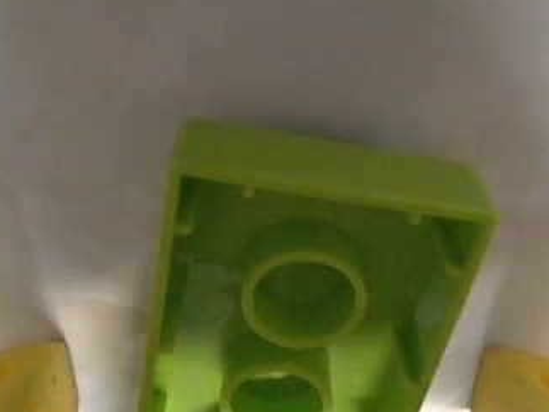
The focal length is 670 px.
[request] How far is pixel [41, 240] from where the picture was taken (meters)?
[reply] 0.084 m
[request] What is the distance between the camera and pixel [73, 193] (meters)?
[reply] 0.080 m
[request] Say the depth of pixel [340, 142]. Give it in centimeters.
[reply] 7.5 cm
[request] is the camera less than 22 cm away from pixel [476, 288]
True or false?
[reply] true
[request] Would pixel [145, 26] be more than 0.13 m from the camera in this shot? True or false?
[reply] false
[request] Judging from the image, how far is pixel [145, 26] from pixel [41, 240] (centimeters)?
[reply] 3.2 cm
